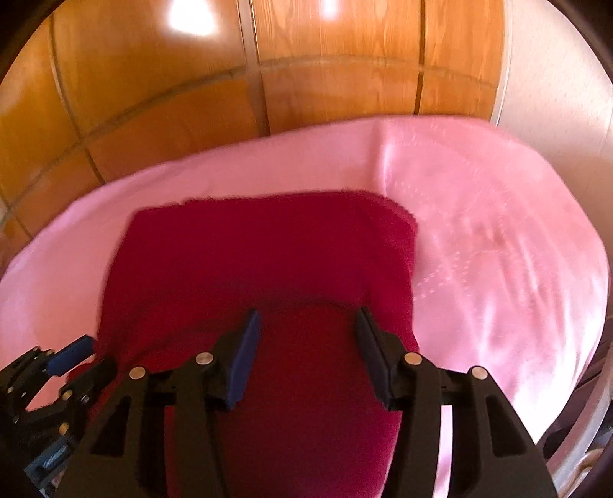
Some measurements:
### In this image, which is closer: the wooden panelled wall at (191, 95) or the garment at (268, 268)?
The garment

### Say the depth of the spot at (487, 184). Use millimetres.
Roughly 268 mm

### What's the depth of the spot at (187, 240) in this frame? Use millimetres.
Roughly 143 mm

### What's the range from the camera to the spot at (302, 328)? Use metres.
Roughly 0.11 m

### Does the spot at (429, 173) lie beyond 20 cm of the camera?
Yes

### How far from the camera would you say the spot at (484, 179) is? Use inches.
Roughly 11 in

